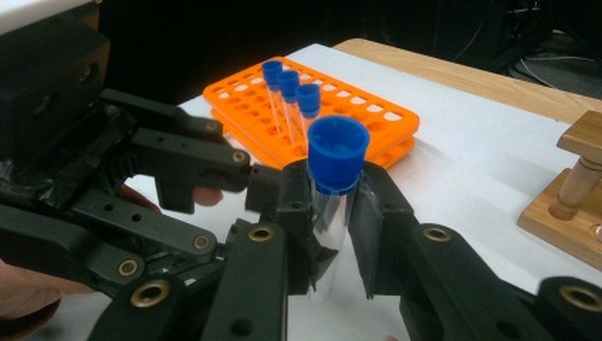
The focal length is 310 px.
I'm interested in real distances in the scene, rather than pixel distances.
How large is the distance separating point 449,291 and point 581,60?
2067 mm

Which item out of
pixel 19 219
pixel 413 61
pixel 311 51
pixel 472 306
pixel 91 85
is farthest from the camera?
pixel 311 51

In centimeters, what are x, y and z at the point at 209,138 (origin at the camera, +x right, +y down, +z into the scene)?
(-4.5, -1.5, 15.2)

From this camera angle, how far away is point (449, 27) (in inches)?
53.17

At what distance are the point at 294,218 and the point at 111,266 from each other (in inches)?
2.44

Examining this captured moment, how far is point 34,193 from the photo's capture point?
0.10 m

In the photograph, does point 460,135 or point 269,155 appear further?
point 460,135

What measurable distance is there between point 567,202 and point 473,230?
6.0 cm

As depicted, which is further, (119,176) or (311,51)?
(311,51)

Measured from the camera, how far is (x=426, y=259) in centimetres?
6.1

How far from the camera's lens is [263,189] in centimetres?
13.9

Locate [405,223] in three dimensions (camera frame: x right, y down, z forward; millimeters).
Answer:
(25, 13, 73)

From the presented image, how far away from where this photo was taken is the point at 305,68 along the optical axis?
386mm

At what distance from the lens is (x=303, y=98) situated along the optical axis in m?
0.20

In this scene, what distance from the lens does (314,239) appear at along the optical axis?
8.7cm

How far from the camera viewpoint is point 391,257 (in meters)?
0.08

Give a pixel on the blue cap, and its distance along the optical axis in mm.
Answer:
(338, 152), 70 mm

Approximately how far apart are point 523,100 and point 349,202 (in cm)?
40.5
